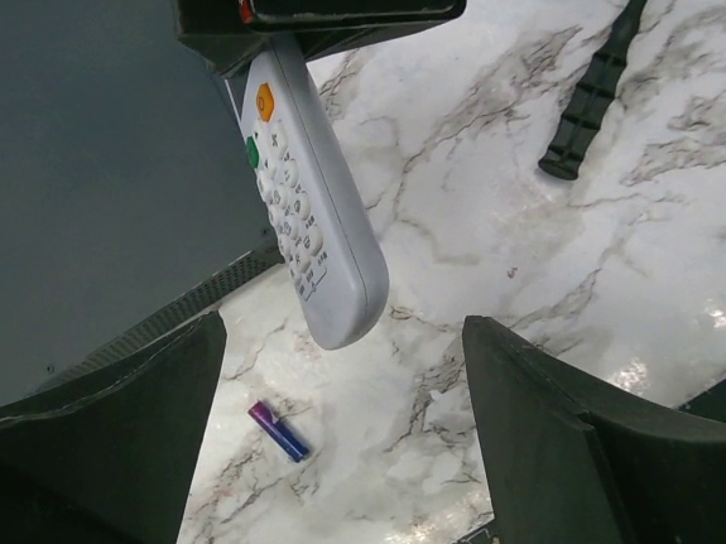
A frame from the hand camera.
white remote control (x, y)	column 308, row 211
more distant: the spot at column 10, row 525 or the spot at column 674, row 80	The spot at column 674, row 80.
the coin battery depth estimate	No coin battery visible.
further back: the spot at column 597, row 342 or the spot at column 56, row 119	The spot at column 56, row 119.
